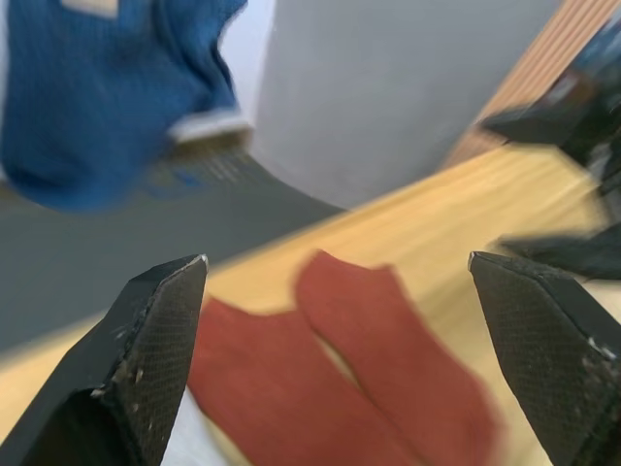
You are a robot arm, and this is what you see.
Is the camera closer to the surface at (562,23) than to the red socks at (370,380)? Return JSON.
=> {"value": false}
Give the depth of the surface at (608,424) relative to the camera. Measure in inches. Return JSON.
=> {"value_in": 2.2}
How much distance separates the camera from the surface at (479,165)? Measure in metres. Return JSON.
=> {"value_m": 0.454}
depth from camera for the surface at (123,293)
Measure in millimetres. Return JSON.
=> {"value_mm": 73}
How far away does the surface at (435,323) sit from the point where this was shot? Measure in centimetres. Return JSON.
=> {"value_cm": 30.2}
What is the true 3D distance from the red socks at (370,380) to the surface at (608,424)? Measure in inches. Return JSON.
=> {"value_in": 8.4}
